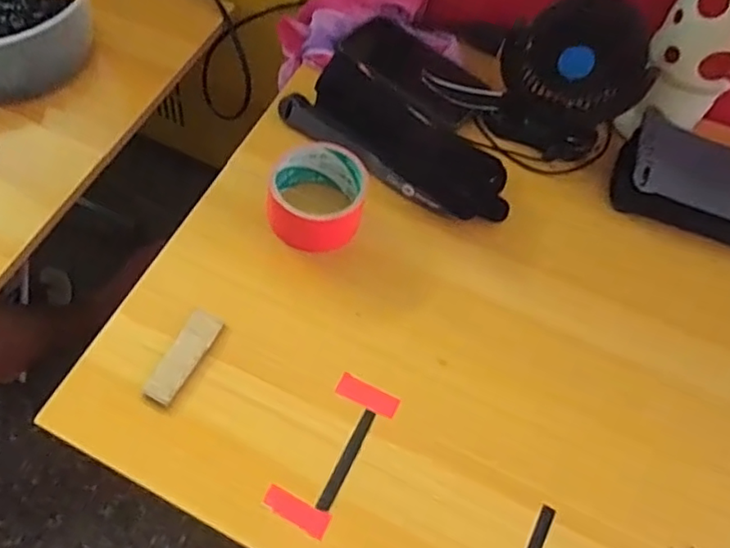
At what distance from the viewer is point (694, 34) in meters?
0.565

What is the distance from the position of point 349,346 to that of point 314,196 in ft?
0.510

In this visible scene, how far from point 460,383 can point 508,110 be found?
301mm

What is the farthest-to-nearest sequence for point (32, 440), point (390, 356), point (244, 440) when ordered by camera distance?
1. point (32, 440)
2. point (390, 356)
3. point (244, 440)

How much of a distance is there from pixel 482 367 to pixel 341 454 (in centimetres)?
13.9

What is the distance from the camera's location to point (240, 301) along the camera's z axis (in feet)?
1.589

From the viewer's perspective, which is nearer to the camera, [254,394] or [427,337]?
[254,394]

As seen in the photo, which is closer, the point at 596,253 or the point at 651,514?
the point at 651,514

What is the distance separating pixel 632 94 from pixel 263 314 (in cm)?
37.9

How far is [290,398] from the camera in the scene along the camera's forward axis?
455 millimetres

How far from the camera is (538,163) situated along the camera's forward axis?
0.628m

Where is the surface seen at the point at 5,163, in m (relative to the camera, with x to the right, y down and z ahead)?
(-0.450, -0.139, 0.670)

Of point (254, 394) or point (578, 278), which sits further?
point (578, 278)

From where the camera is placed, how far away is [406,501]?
1.413 feet

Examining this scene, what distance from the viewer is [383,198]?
56.2 centimetres

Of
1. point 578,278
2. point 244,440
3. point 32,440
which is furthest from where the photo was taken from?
point 32,440

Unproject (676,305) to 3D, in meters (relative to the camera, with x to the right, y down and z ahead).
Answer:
(0.258, 0.029, 0.555)

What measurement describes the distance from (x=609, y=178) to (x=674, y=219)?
0.226 feet

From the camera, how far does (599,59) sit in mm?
573

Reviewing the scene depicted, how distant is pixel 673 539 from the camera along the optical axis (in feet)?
1.471

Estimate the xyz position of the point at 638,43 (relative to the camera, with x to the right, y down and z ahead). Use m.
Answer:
(0.222, -0.193, 0.551)

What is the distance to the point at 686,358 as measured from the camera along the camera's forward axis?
53.2 centimetres

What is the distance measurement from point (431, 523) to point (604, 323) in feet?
0.751
